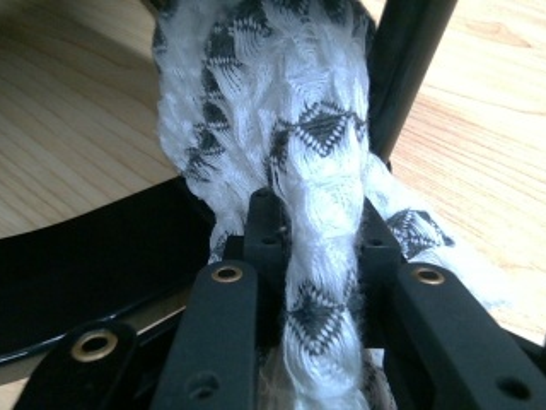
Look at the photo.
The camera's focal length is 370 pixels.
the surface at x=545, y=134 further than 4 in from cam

yes

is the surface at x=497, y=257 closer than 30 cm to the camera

yes

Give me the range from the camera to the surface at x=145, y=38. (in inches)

7.6

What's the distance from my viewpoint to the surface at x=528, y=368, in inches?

1.9

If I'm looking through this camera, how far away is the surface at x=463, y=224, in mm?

137

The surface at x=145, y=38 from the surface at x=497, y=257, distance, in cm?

19.1

